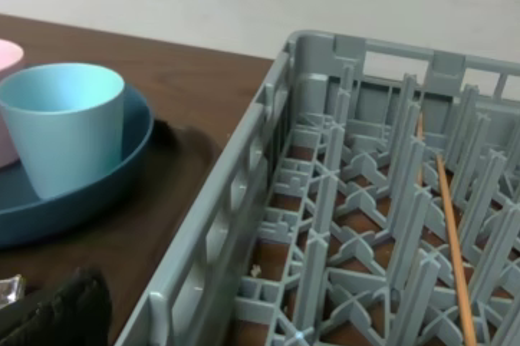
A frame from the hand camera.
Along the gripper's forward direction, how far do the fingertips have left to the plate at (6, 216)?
around 14.3 cm

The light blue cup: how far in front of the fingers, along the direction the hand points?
around 24.3 cm

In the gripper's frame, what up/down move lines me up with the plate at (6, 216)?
down 7.9 cm

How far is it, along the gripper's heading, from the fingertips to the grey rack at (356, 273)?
around 15.9 cm

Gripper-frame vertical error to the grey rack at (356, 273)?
down 13.2 cm

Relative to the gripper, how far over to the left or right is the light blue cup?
left 19.4 cm

